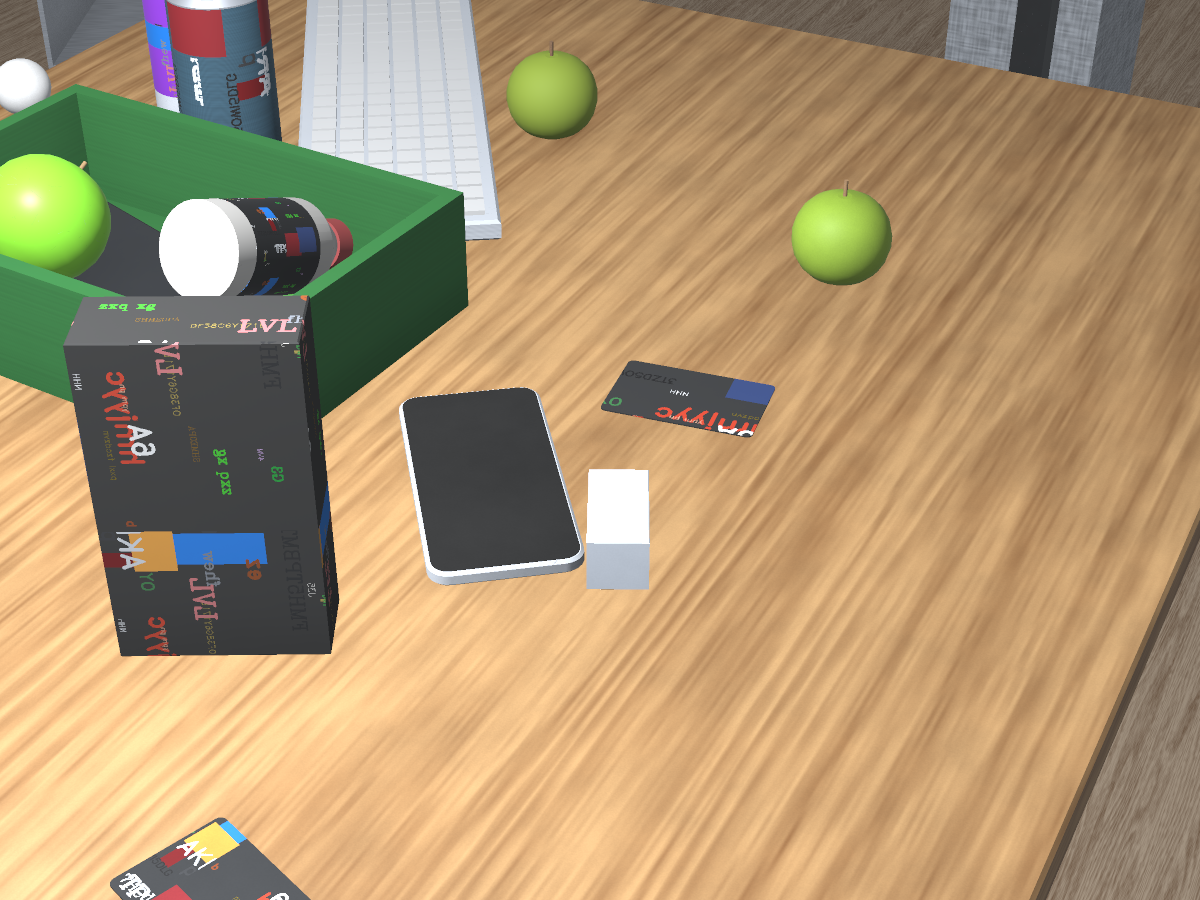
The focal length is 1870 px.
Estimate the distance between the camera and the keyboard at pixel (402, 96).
Roughly 132.9 cm from the viewpoint.
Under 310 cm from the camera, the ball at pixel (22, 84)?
Yes
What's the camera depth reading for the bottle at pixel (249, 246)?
Somewhere near 99.6 cm.
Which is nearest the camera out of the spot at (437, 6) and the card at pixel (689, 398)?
The closer one is the card at pixel (689, 398).
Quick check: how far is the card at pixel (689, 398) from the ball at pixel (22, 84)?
Approximately 58.1 cm.
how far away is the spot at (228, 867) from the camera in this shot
74.8 cm from the camera.
